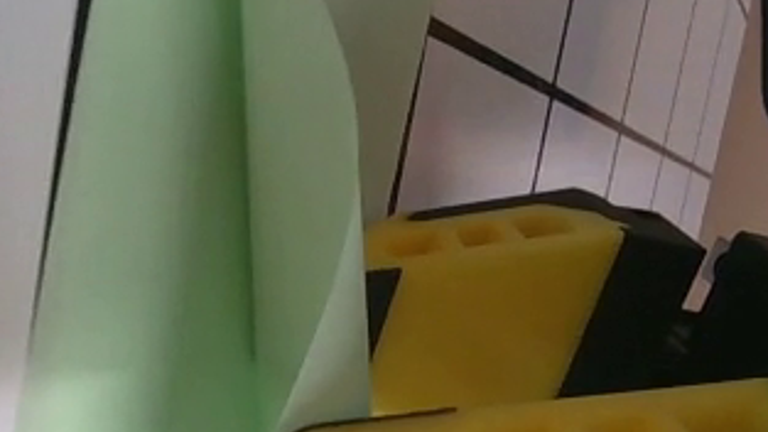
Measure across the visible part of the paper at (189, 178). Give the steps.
True size ≈ 3.8 cm
Opposite edges: (66, 156), (358, 209)
Size in pixels = sqrt((358 - 66)^2 + (209 - 156)^2) = 297 px
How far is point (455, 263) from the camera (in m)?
0.164
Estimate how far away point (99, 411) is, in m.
0.134
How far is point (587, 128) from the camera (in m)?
0.326
